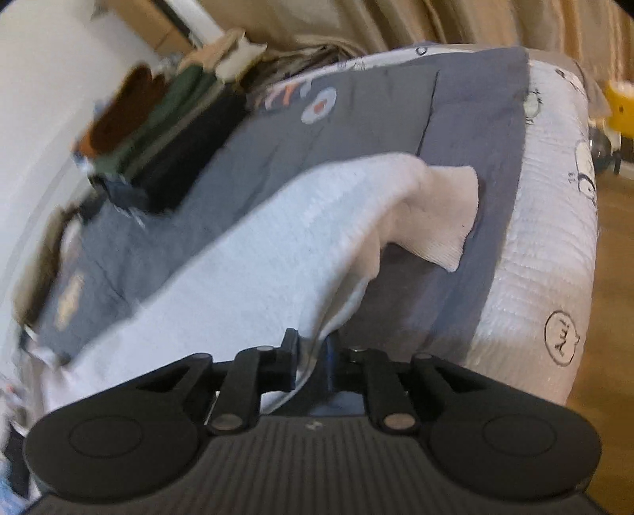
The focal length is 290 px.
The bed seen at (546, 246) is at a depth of 15.0 cm.
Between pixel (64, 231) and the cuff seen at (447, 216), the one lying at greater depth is pixel (64, 231).
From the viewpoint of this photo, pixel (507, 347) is 14.0 cm away.
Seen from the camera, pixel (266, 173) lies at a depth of 32.3 cm.
